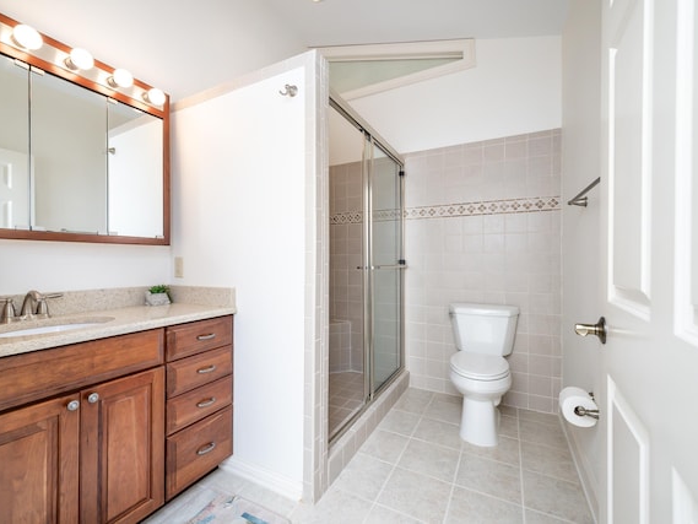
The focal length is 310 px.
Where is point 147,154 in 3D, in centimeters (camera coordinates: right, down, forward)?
(-115, -62, 172)

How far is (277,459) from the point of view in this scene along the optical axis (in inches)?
58.0

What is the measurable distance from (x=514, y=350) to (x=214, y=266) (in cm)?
218

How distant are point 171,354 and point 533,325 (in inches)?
91.9

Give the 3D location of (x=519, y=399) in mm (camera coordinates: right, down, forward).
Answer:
(1273, 1030, 2339)

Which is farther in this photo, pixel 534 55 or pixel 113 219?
pixel 534 55

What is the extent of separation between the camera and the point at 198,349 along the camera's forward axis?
1.42 meters

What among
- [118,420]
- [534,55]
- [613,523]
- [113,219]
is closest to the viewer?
[613,523]

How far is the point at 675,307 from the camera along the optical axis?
0.42 metres

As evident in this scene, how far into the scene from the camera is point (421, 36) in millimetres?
2482

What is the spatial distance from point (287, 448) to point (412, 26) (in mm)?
2951

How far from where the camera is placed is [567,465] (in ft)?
5.54

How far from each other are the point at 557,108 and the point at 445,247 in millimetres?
1233

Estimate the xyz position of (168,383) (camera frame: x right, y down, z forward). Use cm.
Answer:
(-78, 53, 131)

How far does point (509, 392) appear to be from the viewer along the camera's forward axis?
2362mm

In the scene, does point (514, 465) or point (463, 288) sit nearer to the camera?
point (514, 465)

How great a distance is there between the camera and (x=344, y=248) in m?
2.58

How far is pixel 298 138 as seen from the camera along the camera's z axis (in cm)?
141

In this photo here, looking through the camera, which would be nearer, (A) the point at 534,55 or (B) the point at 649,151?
(B) the point at 649,151

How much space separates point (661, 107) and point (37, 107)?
2095mm

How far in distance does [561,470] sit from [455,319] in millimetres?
999

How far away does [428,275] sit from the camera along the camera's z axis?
8.58 feet

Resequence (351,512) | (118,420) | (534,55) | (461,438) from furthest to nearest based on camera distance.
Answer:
(534,55) → (461,438) → (351,512) → (118,420)
